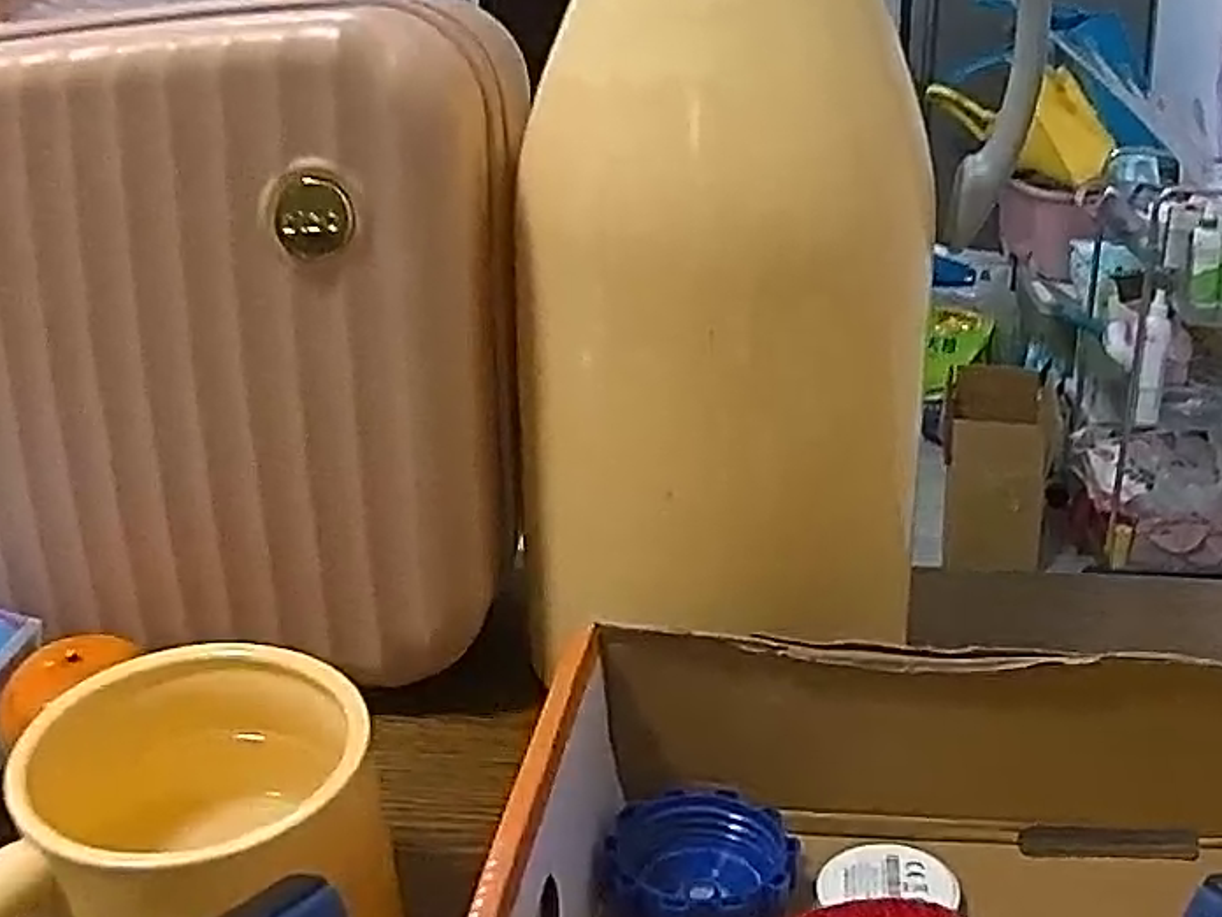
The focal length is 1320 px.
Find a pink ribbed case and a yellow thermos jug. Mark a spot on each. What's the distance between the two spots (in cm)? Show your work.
Pink ribbed case: at (37, 362), depth: about 38.0 cm
Yellow thermos jug: at (720, 157), depth: about 36.9 cm
Difference across the image: about 23.2 cm
Depth difference = 38.0 - 36.9 = 1.1 cm
Total distance = sqrt(difference across the image^2 + depth difference^2) = sqrt(23.2^2 + 1.1^2) = 23.2 cm
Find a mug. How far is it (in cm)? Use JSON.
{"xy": [194, 775], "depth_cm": 34.0}
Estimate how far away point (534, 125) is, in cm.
38.7
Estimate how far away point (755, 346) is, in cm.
39.2
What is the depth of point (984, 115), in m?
2.581
